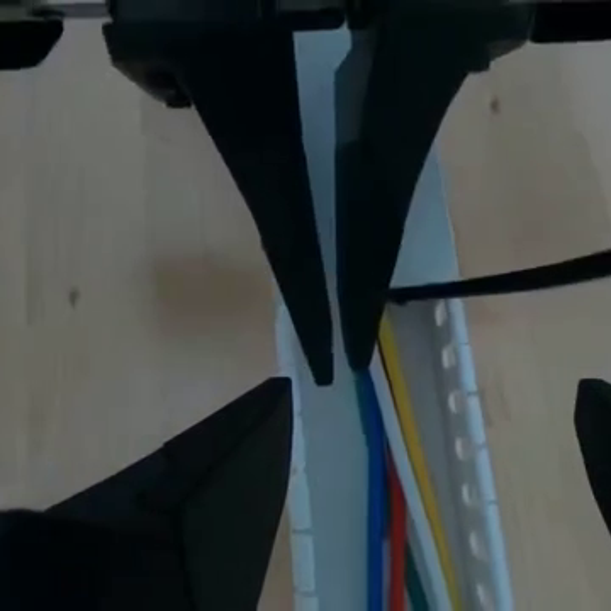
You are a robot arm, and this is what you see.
Query: 0.1 m forward along the gripper axis — would that still leave it short of the white strip at pixel x=394, y=433? Answer yes or no.
Result: No
